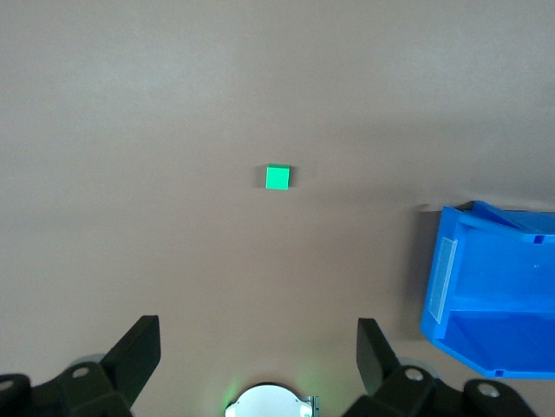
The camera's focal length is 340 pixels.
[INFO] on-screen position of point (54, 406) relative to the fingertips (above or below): below
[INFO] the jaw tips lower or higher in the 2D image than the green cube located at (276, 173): lower
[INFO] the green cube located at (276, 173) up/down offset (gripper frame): 0.091 meters up
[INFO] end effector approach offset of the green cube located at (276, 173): 0.389 meters
